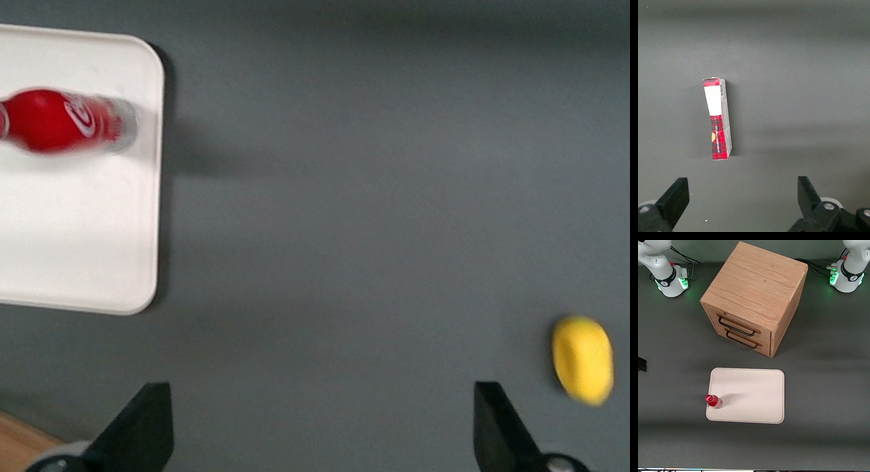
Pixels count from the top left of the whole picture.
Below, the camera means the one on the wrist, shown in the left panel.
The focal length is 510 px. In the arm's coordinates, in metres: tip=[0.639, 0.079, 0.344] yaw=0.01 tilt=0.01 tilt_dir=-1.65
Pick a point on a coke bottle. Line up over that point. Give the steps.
Coke bottle: at (42, 120)
Spot straight below the gripper: (341, 221)
Offset right in the image ≈ -0.206 m
Offset up in the image ≈ 0.096 m
Image right, in the arm's axes = (cos(yaw), sin(yaw)) = (cos(0.01), sin(0.01)) = (1.000, 0.010)
Image up, in the arm's axes = (-sin(yaw), cos(yaw)) = (-0.010, 1.000)
Move = offset right * image right + offset up * image up = -0.206 * (1.000, 0.010) + 0.096 * (-0.010, 1.000) = (-0.207, 0.094) m
Goal = tip + move = (0.639, 0.079) + (-0.207, 0.094) = (0.432, 0.173) m
Distance to move = sqrt((-0.207)^2 + 0.094^2) = 0.227 m
Lined up already (within 0.02 m)? 0.227 >= 0.02, so no
